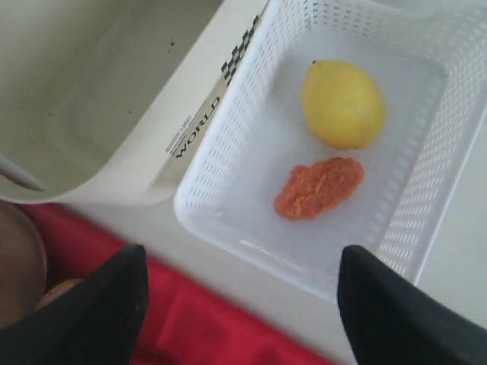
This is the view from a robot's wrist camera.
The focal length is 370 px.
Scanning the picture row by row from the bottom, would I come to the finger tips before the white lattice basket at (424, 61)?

Yes.

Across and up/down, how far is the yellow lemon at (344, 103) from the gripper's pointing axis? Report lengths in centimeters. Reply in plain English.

Aligning the claw with the yellow lemon at (344, 103) in the gripper's own frame takes 7.2 cm right and 2.4 cm up.

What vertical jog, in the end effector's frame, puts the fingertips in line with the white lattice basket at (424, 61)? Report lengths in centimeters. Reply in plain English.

The gripper's vertical error to the white lattice basket at (424, 61), expressed in its own frame, is 4.7 cm up.

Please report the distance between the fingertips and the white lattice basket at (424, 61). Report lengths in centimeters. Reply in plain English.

Straight-line range from the fingertips to the white lattice basket at (424, 61): 26.7 cm.

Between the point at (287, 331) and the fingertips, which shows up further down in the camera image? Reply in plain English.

In the camera image, the point at (287, 331) appears further down.

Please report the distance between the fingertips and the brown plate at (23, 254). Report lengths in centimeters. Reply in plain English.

Straight-line range from the fingertips to the brown plate at (23, 254): 28.6 cm.

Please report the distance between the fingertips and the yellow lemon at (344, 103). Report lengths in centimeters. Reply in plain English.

Straight-line range from the fingertips to the yellow lemon at (344, 103): 17.8 cm.

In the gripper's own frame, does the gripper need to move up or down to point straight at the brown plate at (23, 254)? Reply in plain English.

To aim directly at the brown plate at (23, 254), the end effector must shift, in its own frame, down.

